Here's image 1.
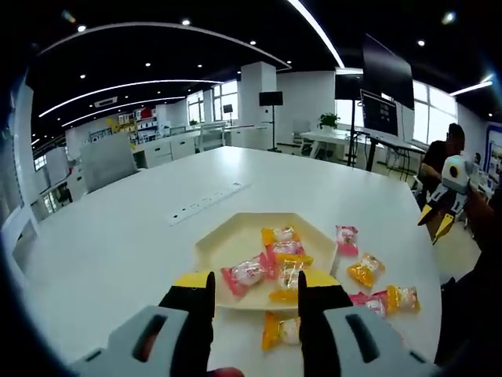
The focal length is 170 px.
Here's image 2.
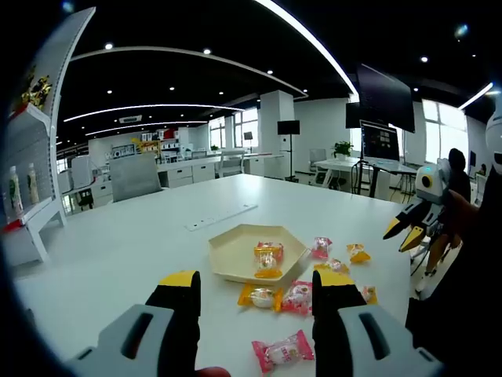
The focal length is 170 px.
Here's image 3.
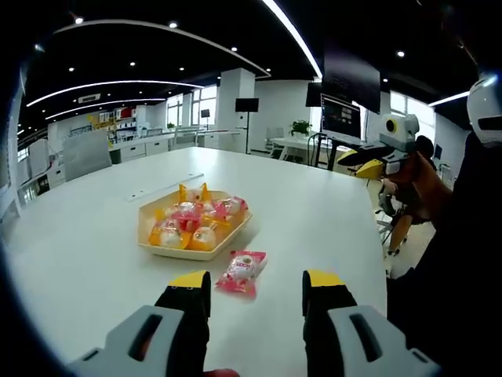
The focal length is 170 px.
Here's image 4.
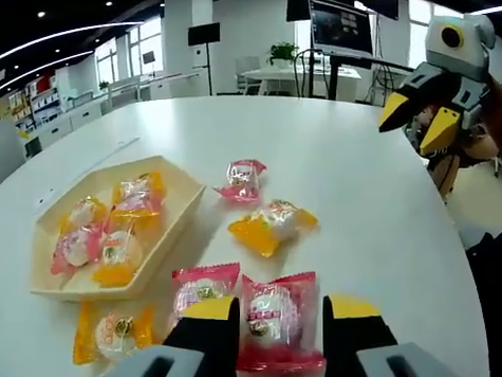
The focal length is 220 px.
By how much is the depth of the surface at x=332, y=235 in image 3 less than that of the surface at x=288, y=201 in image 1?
14 cm

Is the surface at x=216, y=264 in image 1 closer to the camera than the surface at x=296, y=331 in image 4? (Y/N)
N

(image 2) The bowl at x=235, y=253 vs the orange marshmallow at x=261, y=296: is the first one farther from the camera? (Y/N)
Y

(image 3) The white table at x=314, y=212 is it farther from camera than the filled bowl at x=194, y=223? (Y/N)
Y

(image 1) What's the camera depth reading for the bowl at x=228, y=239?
about 28 cm

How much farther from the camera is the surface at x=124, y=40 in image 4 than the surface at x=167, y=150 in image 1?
243 cm

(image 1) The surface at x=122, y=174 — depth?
about 94 cm

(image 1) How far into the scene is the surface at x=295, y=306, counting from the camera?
about 14 cm

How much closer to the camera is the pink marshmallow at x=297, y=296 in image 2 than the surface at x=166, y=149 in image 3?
199 cm

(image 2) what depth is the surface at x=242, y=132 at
about 568 cm

